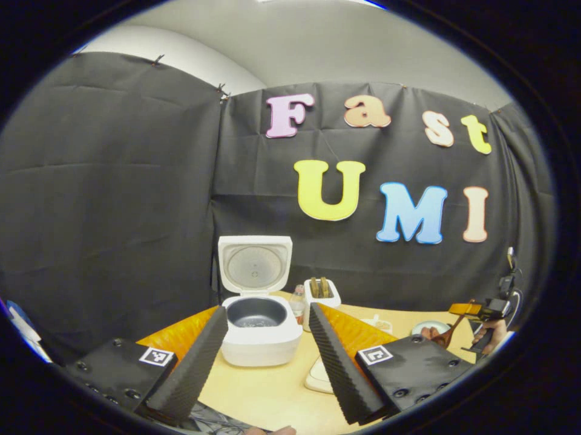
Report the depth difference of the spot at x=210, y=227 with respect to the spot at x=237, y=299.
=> 0.489 m
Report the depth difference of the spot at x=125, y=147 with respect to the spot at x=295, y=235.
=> -0.452 m
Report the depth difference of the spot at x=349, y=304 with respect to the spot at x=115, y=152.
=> 0.419 m
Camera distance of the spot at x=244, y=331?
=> 0.433 m
